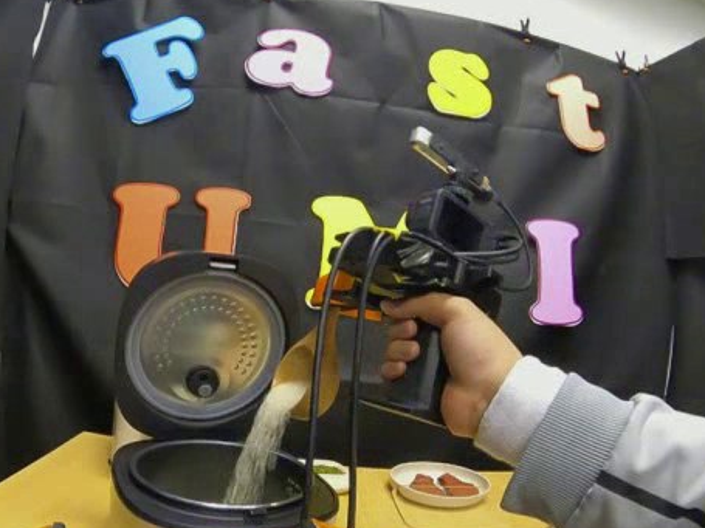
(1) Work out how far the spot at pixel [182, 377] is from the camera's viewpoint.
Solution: 55.5 centimeters
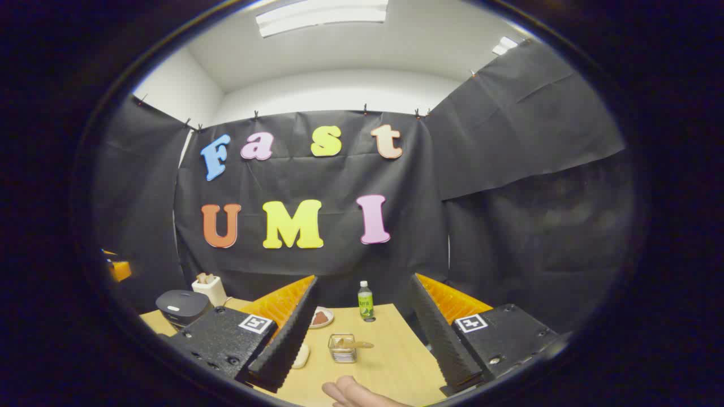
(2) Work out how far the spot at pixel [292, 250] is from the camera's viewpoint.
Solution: 94.5 centimeters
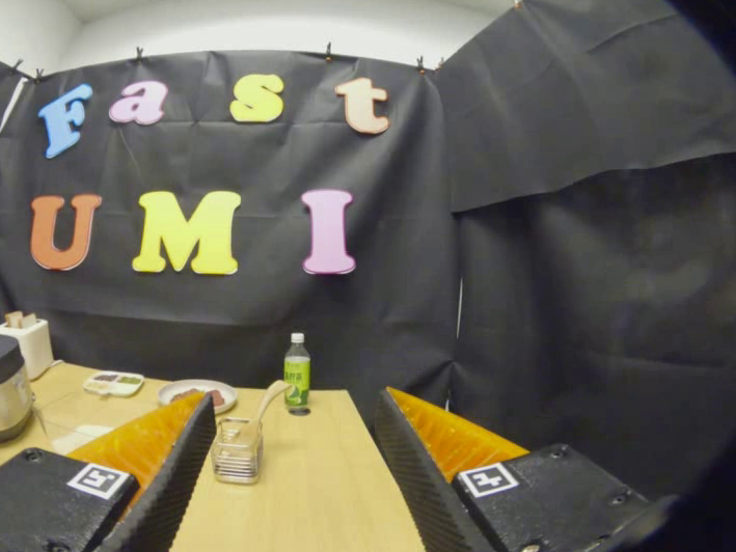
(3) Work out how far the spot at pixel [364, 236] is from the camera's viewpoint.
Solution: 106.7 centimeters
